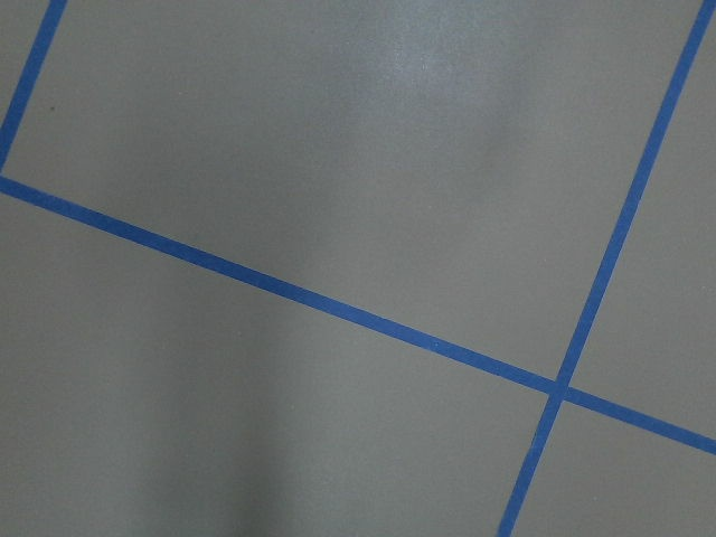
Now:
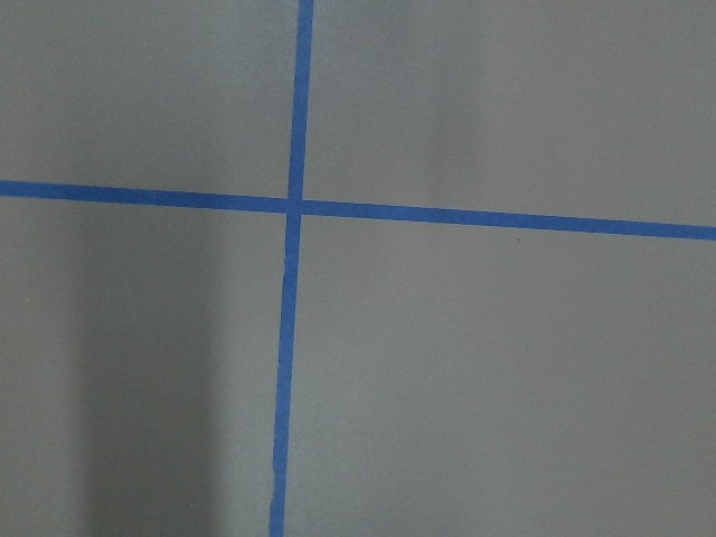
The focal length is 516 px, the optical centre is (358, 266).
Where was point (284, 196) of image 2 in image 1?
[553, 378]
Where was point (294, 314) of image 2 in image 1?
[525, 491]
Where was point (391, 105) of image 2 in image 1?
[676, 322]
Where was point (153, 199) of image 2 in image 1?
[435, 347]
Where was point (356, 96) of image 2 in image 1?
[647, 305]
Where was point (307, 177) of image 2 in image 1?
[579, 366]
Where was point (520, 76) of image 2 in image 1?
out of view
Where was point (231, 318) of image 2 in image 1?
[467, 477]
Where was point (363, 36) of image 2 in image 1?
[671, 251]
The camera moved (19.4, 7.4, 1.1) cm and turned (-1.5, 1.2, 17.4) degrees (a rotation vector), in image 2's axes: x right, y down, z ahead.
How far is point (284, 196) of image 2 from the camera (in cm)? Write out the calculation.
Match in image 1: (553, 378)
Lens distortion: small
Without the rotation = (553, 378) rotated by (1.5, -1.2, -17.4) degrees = (562, 302)
Parallax in x = 562 - 284 = 278 px
Pixels from centre = 562 - 358 = 204 px
Depth = (focal length × move right - pixels from centre × move ahead) / parallax = (516 × 19.4 - 204 × 1.1) / 278 = (10010.4 - 224.4) / 278 = 9786 / 278 = 35.2 cm
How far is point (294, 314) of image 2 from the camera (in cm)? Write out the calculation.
Match in image 1: (525, 491)
Lens distortion: small
Without the rotation = (525, 491) rotated by (1.5, -1.2, -17.4) degrees = (568, 416)
Parallax in x = 568 - 294 = 274 px
Pixels from centre = 568 - 358 = 210 px
Depth = (focal length × move right - pixels from centre × move ahead) / parallax = (516 × 19.4 - 210 × 1.1) / 274 = (10010.4 - 231) / 274 = 9779.4 / 274 = 35.7 cm
